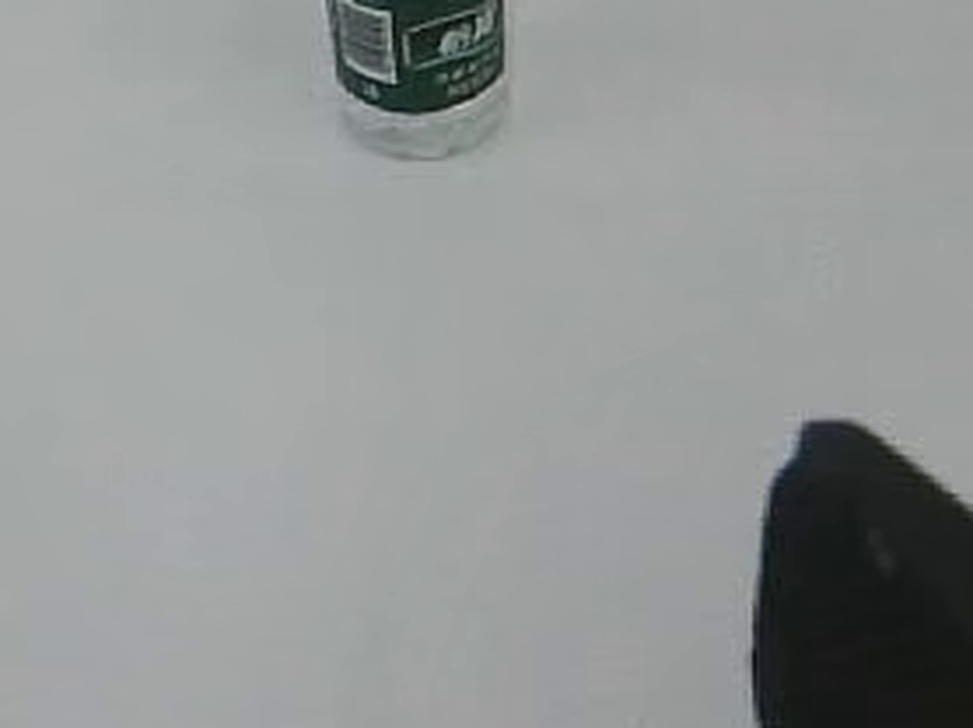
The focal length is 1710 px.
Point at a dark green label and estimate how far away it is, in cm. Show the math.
Position in the image: (414, 54)
Opposite edges: (333, 41), (500, 30)
Apparent size = sqrt((500 - 333)^2 + (41 - 30)^2) = 167 px
True size ≈ 5.5 cm
Distance from the camera = focal length * true size / apparent size = 1710 * 5.5 / 167 = 56.3 cm
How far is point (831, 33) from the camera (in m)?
0.619
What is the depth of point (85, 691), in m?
0.449
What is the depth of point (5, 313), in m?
0.550
